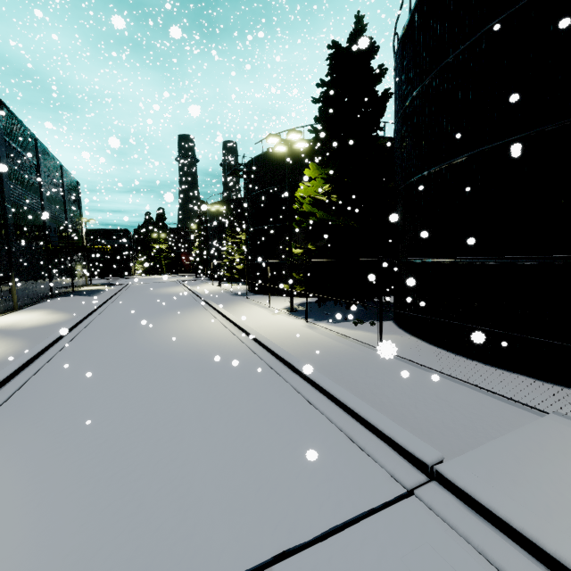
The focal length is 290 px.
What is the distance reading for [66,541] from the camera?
338cm

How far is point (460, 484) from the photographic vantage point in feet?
12.2

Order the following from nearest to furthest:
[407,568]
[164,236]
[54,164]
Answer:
1. [407,568]
2. [54,164]
3. [164,236]

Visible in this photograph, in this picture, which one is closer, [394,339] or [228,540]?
[228,540]

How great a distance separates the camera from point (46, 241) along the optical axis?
27.4 metres

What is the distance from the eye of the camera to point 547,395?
629 cm

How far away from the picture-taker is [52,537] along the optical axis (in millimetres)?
3443

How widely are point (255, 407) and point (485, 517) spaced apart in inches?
167

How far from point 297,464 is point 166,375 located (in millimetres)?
5298

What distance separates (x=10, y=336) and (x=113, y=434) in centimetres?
1326

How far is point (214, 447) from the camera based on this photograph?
16.4 ft

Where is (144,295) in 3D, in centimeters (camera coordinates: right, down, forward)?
(-1425, 104, 2895)

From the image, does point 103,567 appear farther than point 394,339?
No

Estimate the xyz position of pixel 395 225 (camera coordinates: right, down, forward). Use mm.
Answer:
(5195, -2839, 13461)

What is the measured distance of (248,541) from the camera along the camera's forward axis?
10.9ft

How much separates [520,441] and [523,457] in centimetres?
42

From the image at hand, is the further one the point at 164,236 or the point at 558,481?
the point at 164,236

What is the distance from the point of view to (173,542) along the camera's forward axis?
3340 millimetres

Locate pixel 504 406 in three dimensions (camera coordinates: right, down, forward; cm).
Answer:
(451, 249, 588)

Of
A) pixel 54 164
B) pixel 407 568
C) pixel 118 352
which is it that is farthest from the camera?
pixel 54 164

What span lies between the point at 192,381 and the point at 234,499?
14.3 feet

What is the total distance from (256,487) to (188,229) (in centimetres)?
7559

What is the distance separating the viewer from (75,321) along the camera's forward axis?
1514 cm
